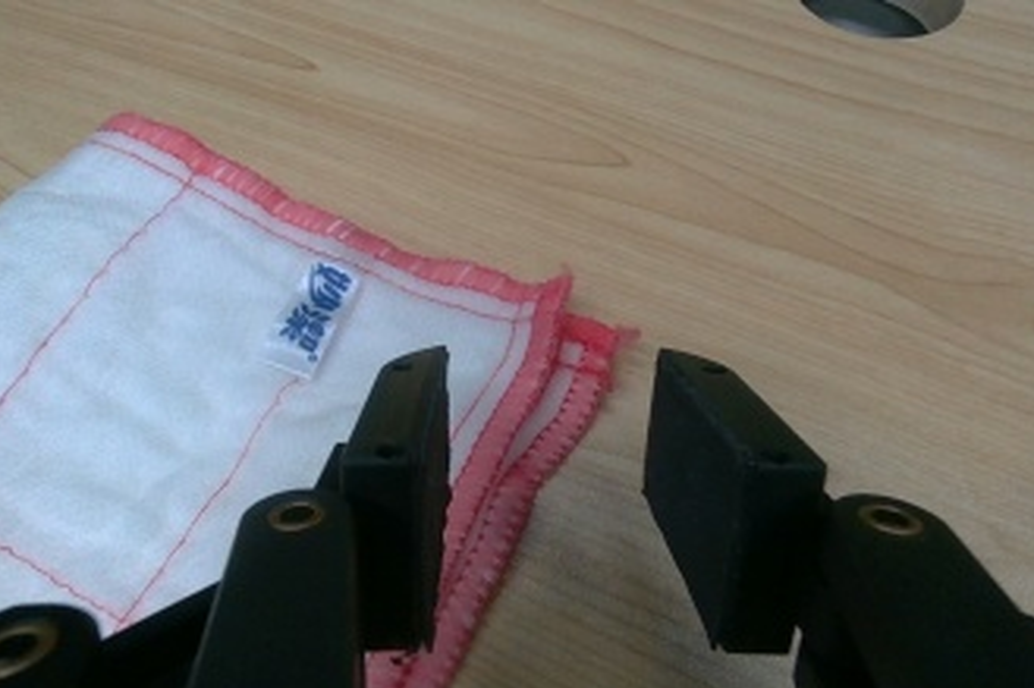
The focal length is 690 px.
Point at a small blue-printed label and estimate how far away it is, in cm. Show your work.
Pixel: (328, 284)
Endpoints: (283, 369), (339, 267)
Size in the image = sqrt((339 - 283)**2 + (369 - 267)**2) = 116 px
Real size ~ 2.6 cm
Depth = focal length * real size / size in the image = 690 * 2.6 / 116 = 15.5 cm
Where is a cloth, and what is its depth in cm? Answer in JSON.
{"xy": [64, 419], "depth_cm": 13.3}
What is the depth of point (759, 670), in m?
0.119
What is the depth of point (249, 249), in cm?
15.1
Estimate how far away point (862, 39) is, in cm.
20.0
